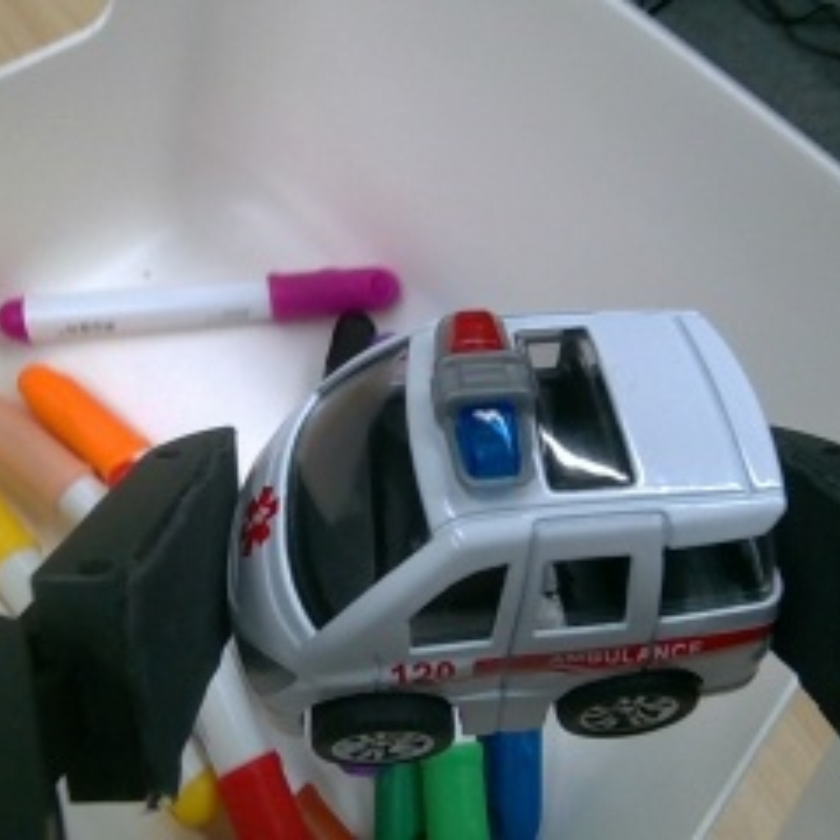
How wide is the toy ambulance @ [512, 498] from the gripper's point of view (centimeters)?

6.0 centimeters

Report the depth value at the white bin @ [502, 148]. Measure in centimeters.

21.4 centimeters

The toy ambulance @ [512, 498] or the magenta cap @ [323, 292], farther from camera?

the magenta cap

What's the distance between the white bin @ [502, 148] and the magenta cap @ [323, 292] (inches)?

3.4 inches

